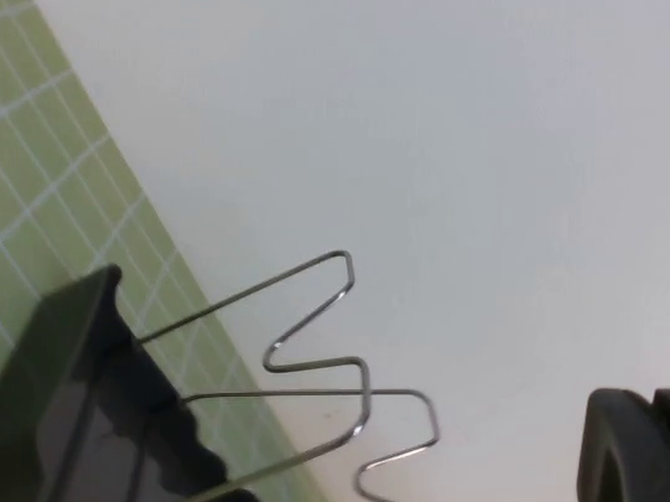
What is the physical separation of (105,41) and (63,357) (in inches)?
12.14

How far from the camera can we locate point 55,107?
1.713ft

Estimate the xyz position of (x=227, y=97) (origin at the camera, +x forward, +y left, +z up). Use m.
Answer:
(0.563, 0.080, 0.115)

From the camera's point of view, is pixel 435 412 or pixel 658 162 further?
pixel 435 412

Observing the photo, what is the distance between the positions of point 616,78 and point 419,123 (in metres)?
0.139

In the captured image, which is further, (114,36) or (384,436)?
(384,436)

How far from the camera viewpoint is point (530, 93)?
1.745 feet

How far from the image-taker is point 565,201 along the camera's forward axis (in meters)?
0.557

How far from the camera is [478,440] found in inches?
25.28

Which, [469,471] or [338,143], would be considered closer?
[338,143]

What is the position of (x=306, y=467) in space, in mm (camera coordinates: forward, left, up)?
(683, 26, -198)

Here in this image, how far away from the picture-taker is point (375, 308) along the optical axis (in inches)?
23.97

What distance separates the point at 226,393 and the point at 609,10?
39.0 cm

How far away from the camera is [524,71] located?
0.527m

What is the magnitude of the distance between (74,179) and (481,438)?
389mm

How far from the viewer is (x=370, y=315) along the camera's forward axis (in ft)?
2.007

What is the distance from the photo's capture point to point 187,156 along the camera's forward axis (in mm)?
587

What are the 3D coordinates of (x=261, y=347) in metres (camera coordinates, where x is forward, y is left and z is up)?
(0.643, 0.063, -0.083)

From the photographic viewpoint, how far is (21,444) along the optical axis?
287mm

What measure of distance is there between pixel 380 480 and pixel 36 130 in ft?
1.339

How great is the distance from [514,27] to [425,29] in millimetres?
61
